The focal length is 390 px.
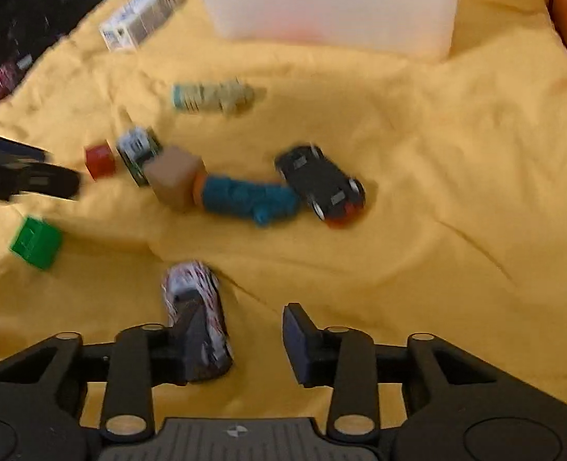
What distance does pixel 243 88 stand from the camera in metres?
0.28

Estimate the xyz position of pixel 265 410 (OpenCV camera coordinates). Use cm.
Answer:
(-0.7, 8.6, 17.1)

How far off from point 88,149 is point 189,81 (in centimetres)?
10.7

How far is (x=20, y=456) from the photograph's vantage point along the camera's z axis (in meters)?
0.04

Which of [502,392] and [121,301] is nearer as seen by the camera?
[502,392]

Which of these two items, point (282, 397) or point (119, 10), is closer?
point (282, 397)

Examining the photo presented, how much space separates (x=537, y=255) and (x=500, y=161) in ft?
0.23

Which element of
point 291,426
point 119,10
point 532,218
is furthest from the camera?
point 119,10

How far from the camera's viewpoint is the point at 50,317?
0.695 ft

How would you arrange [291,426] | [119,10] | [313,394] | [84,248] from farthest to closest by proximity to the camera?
[119,10]
[84,248]
[313,394]
[291,426]

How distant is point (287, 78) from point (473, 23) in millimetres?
216

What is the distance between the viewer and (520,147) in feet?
0.76

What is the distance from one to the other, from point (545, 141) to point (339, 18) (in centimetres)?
19.9

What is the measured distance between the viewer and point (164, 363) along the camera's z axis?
9.3cm

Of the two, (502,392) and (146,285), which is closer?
(502,392)

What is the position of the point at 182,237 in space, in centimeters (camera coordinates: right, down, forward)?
(-6.2, 0.5, 23.5)

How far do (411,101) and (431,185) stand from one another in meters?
0.08

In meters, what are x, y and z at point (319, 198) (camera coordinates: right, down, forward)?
(0.021, -0.018, 0.222)

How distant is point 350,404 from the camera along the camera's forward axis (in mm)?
66

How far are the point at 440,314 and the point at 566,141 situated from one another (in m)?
0.17

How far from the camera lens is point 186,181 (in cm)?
23.2

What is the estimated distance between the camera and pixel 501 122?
244 mm

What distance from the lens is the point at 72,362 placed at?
2.95 inches
